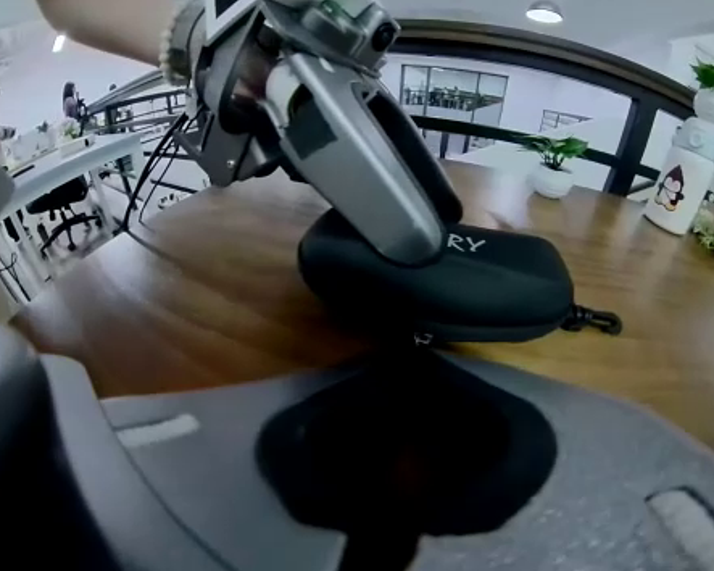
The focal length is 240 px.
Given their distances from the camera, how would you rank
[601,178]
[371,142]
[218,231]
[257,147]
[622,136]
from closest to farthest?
1. [371,142]
2. [257,147]
3. [218,231]
4. [622,136]
5. [601,178]

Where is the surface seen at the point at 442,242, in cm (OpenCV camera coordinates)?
(3.3, -1.6, 8.9)

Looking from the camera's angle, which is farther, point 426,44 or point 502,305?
point 426,44

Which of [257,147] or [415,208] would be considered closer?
[415,208]

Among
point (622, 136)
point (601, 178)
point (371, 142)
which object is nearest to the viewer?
point (371, 142)

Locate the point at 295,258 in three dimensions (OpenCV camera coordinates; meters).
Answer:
(-0.047, -0.019, 0.189)

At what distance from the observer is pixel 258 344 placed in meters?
0.14

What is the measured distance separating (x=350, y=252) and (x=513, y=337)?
0.282 feet

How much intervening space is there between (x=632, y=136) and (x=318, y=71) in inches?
26.87

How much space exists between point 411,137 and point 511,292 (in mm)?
109

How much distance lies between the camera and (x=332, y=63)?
0.08 metres

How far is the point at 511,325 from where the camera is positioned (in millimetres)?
94

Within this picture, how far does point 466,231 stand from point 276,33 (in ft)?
0.39

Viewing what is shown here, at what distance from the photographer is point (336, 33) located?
0.07 metres

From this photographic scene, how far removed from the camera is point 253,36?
2.54 inches

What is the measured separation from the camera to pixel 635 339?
0.10 meters

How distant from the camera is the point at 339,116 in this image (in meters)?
0.07

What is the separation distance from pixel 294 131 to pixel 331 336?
0.335 ft

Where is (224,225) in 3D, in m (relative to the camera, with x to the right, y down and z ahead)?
(-0.133, -0.054, 0.233)

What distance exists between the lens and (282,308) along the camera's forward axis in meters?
0.15

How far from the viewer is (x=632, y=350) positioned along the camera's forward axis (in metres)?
0.10

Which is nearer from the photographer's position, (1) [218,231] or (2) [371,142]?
(2) [371,142]

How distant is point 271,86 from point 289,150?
3.2cm
